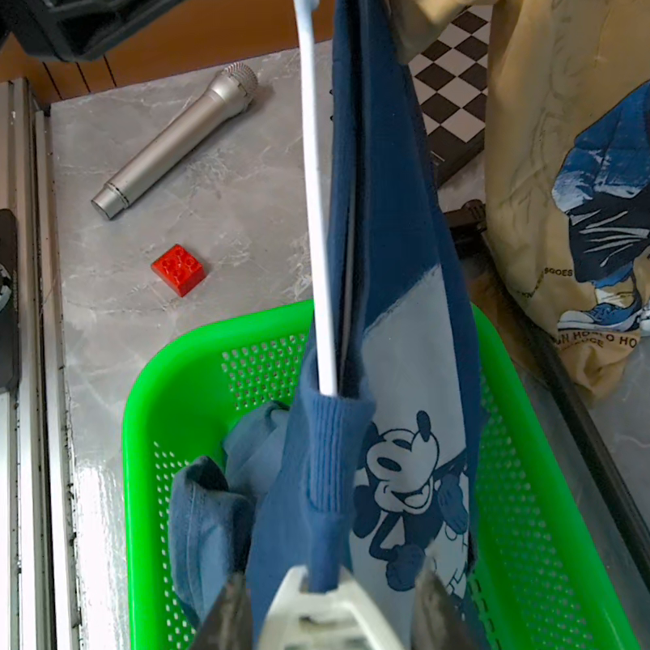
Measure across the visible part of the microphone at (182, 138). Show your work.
Real span ≈ 22.7 cm
Edges: (105, 215), (252, 70)
Span in pixels = √((252 - 105)² + (215 - 70)²) = 206 px
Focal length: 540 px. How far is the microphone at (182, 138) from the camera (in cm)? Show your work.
Depth = focal length × real span / span in pixels = 540 × 22.7 / 206 = 59.5 cm
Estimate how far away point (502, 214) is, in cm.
35.2
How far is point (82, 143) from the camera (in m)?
0.635
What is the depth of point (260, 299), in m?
0.523
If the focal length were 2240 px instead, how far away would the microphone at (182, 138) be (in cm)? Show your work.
Depth = focal length × real span / span in pixels = 2240 × 22.7 / 206 = 246.8 cm
